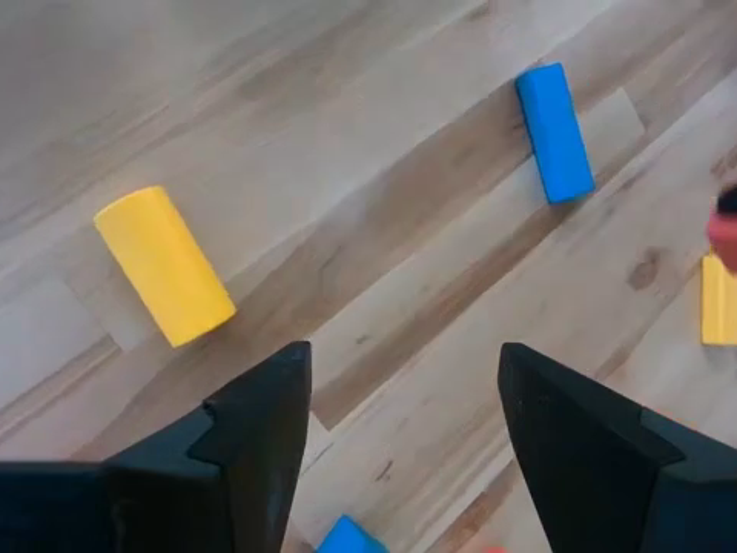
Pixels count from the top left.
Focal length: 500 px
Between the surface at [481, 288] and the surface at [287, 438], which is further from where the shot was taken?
surface at [481, 288]
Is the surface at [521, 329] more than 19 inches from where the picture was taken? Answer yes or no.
No
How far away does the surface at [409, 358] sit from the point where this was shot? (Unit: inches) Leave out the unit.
10.3
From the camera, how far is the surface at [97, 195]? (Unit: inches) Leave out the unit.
8.2
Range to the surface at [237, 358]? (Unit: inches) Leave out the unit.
9.0
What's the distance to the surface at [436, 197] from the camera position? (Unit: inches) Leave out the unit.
10.6
